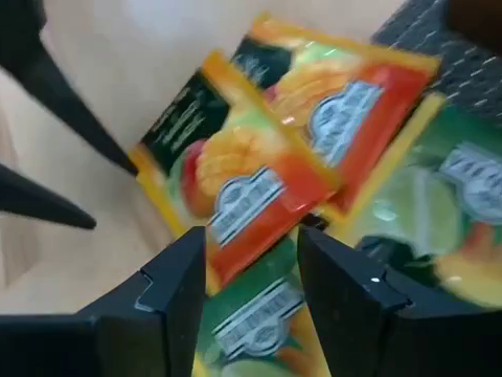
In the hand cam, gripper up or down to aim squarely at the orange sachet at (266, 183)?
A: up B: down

A

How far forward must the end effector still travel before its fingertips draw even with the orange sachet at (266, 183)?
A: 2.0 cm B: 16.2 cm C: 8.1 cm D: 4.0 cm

A

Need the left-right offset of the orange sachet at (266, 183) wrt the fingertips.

right 0.4 cm

